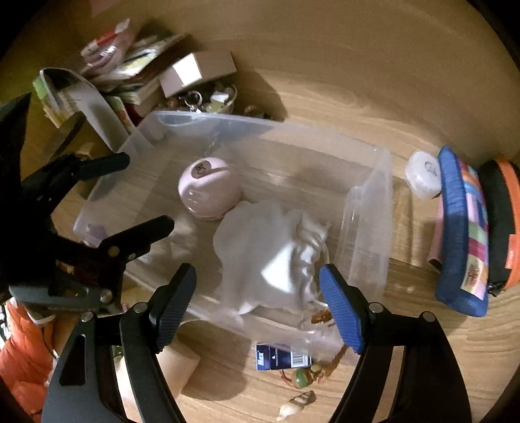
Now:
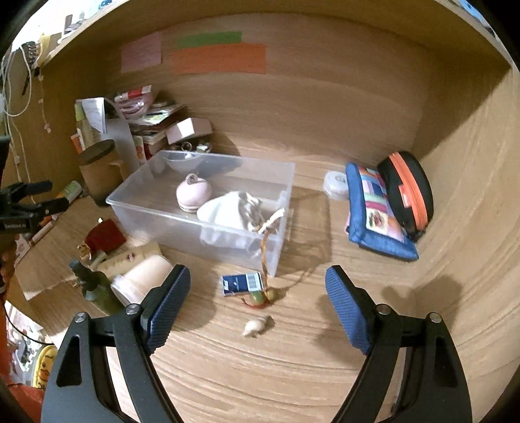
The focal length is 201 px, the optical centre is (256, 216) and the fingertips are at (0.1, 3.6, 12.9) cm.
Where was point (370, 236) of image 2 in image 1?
[461, 299]
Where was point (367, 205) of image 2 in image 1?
[468, 250]
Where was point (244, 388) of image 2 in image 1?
out of view
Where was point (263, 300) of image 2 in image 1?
[307, 382]
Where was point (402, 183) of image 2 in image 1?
[514, 232]
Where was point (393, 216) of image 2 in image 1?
[487, 266]
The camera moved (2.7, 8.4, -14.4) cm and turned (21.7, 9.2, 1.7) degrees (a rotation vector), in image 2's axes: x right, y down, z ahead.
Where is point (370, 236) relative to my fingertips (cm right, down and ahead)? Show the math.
Same point in image 1: (461, 299)
Lens distortion: too large to triangulate
Estimated depth ≈ 24.0 cm
Right of the camera ≈ 15.5 cm
Down from the camera ≈ 2.7 cm
Offset = (right, down, depth) − fingertips = (15.5, 2.7, 24.0) − (0.1, 3.6, 12.9) = (15.4, -0.9, 11.1) cm
Would the fingertips close on that exact spot? no
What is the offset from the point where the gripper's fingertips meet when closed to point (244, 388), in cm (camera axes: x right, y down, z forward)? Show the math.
Same point in image 1: out of view, so can't triangulate
Estimated depth ≈ 14.6 cm
Right of the camera ≈ -1.3 cm
Down from the camera ≈ 17.3 cm
Offset = (right, down, depth) − fingertips = (-1.3, 17.3, 14.6) − (0.1, 3.6, 12.9) = (-1.4, 13.7, 1.7) cm
Would the fingertips close on that exact spot? no
